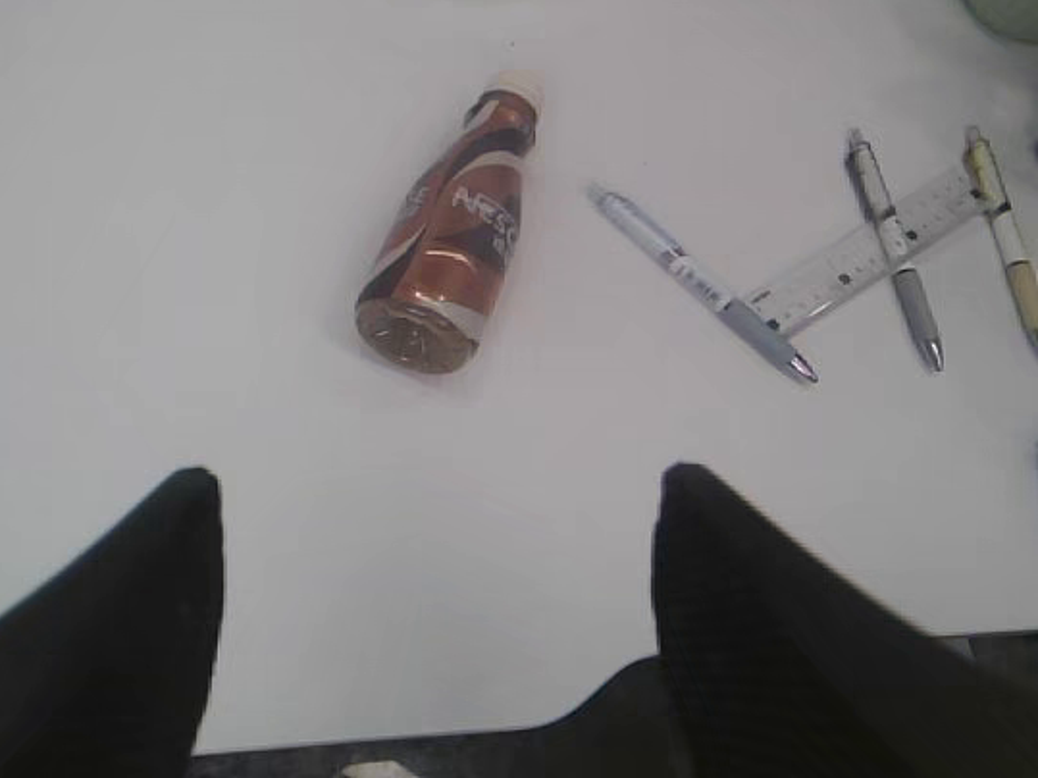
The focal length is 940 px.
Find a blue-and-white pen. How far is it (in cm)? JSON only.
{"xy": [611, 205], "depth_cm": 49.9}
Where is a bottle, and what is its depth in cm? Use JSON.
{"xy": [428, 297], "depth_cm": 39.9}
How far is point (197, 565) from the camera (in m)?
0.106
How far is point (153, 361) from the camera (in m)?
0.428
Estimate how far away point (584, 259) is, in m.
0.489
